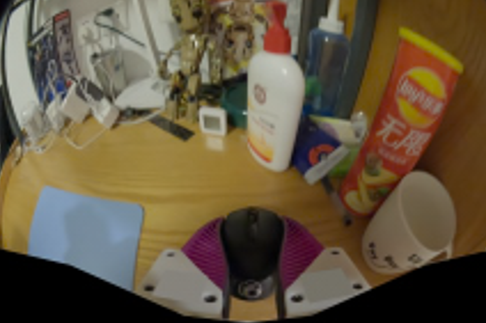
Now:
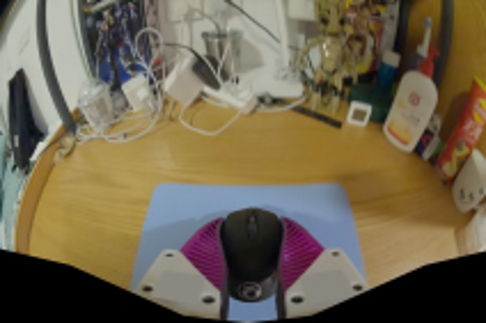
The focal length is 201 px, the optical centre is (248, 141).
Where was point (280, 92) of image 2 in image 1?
[145, 103]
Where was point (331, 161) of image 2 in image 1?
[148, 179]
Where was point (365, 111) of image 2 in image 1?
[218, 117]
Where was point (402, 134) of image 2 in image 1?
[260, 146]
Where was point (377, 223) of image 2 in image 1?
hidden
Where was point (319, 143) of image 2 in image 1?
[150, 158]
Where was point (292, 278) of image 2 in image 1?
on the gripper
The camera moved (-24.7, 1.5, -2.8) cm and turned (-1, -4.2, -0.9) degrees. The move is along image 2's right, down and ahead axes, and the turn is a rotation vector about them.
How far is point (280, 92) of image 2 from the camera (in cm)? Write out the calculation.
Same point in image 1: (145, 103)
Lens distortion: too large to triangulate
Depth ≈ 40.6 cm
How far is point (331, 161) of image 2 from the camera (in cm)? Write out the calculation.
Same point in image 1: (148, 179)
Lens distortion: too large to triangulate
Depth ≈ 28.9 cm
